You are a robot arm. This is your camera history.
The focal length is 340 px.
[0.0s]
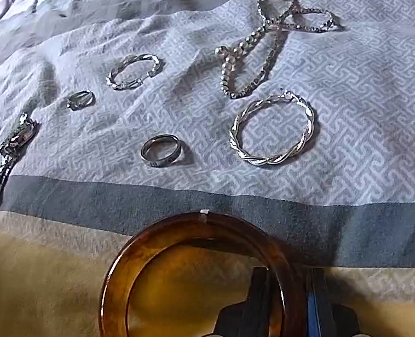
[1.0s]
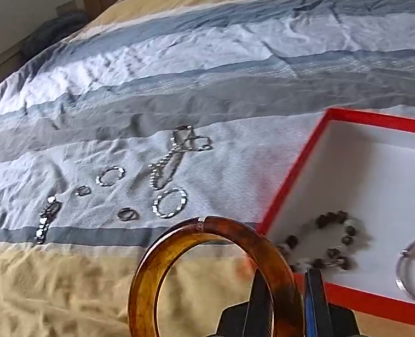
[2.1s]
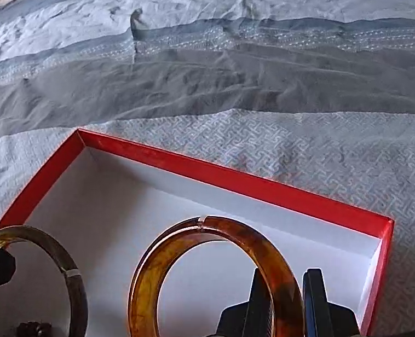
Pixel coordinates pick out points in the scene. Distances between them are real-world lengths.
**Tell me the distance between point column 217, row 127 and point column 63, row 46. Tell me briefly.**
About 0.400 m apart.

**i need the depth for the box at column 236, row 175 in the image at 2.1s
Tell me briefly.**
Depth: 0.172 m.

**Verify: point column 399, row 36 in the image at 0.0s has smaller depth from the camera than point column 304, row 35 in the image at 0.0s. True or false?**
true

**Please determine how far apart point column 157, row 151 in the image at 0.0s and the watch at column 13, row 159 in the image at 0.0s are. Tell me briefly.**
About 0.118 m apart.

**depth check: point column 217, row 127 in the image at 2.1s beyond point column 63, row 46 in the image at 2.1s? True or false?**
false

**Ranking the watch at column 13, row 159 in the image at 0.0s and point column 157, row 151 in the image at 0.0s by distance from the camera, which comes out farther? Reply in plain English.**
Probably the watch at column 13, row 159 in the image at 0.0s.

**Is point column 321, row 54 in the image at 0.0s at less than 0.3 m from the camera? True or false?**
true

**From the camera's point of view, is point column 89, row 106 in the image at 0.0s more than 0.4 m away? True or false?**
false

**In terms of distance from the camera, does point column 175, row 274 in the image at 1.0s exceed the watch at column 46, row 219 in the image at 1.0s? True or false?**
false

